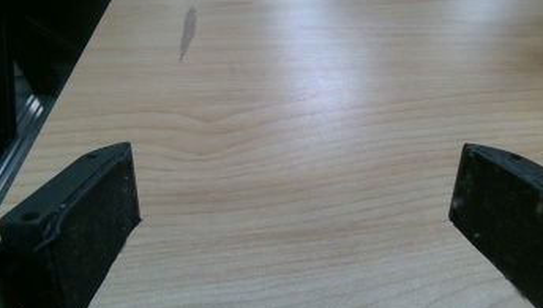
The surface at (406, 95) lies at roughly 23 centimeters from the camera.
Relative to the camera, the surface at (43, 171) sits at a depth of 18 centimeters.
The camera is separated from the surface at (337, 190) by 17 centimeters.
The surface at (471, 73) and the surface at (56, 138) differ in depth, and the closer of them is the surface at (56, 138).
